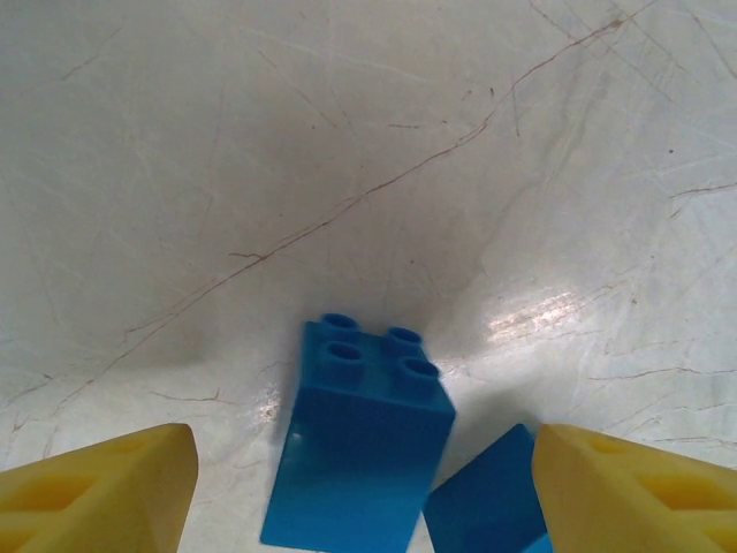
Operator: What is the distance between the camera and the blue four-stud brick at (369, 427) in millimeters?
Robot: I'd say 89 mm.
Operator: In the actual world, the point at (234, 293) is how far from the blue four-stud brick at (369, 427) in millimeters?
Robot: 46 mm
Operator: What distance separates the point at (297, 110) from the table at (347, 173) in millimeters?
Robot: My estimate is 17 mm.
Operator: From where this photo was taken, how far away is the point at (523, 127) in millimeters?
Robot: Estimated at 104 mm.
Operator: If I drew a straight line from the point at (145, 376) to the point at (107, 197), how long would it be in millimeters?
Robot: approx 44 mm
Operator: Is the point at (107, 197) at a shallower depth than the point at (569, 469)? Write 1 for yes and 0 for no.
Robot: 0
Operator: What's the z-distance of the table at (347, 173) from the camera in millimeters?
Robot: Depth: 103 mm.
